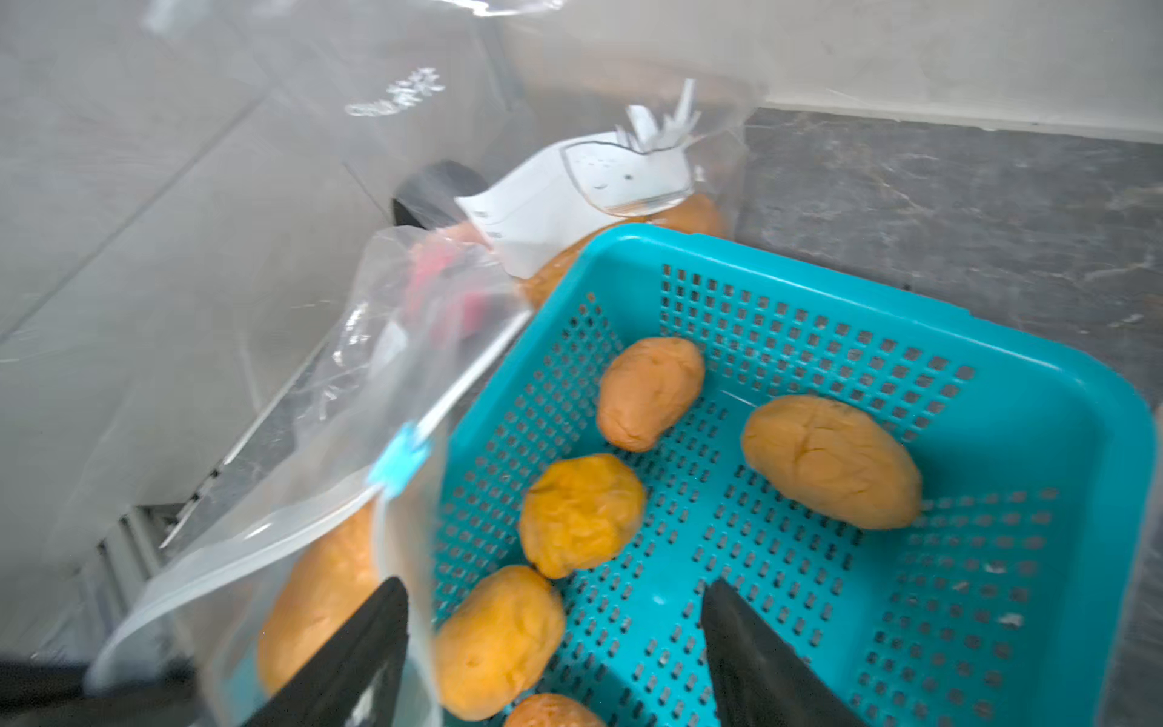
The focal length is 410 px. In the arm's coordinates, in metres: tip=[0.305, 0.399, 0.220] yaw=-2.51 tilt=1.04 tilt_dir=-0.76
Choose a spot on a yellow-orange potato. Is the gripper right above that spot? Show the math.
Yellow-orange potato: at (818, 445)
Spot straight below the gripper: (655, 618)
Gap right in the picture ≈ 0.103 m
Gap up in the picture ≈ 0.076 m
Picture right, in the arm's axes = (cos(yaw), sin(yaw)) = (cos(-2.51), sin(-2.51)) = (-0.807, -0.590)
Picture up, in the arm's axes = (-sin(yaw), cos(yaw)) = (0.590, -0.807)
Move = gap right × picture right + gap up × picture up = 0.103 × (-0.807, -0.590) + 0.076 × (0.590, -0.807) = (-0.038, -0.122) m
New position = tip + move = (0.305, 0.399) + (-0.038, -0.122) = (0.267, 0.277) m
Distance to move = √((-0.038)² + (-0.122)²) = 0.128 m
Lined up (within 0.02 m)? 0.128 ≥ 0.02, so no
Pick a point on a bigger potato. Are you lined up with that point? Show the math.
Bigger potato: at (652, 382)
Spot straight below the gripper: (655, 618)
Gap right in the picture ≈ 0.017 m
Gap up in the picture ≈ 0.127 m
Picture right, in the arm's axes = (cos(yaw), sin(yaw)) = (cos(-2.51), sin(-2.51)) = (-0.807, -0.590)
Picture up, in the arm's axes = (-sin(yaw), cos(yaw)) = (0.590, -0.807)
Move = gap right × picture right + gap up × picture up = 0.017 × (-0.807, -0.590) + 0.127 × (0.590, -0.807) = (0.061, -0.113) m
New position = tip + move = (0.305, 0.399) + (0.061, -0.113) = (0.366, 0.286) m
Distance to move = √(0.061² + (-0.113)²) = 0.128 m
Lined up (within 0.02 m)? 0.128 ≥ 0.02, so no
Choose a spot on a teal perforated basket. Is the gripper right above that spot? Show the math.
Teal perforated basket: at (951, 622)
Spot straight below the gripper: (655, 618)
Gap right in the picture ≈ 0.134 m
Gap up in the picture ≈ -0.003 m
Picture right, in the arm's axes = (cos(yaw), sin(yaw)) = (cos(-2.51), sin(-2.51)) = (-0.807, -0.590)
Picture up, in the arm's axes = (-sin(yaw), cos(yaw)) = (0.590, -0.807)
Move = gap right × picture right + gap up × picture up = 0.134 × (-0.807, -0.590) + (-0.003) × (0.590, -0.807) = (-0.110, -0.077) m
New position = tip + move = (0.305, 0.399) + (-0.110, -0.077) = (0.195, 0.322) m
Distance to move = √((-0.110)² + (-0.077)²) = 0.134 m
Lined up (within 0.02 m)? 0.134 ≥ 0.02, so no
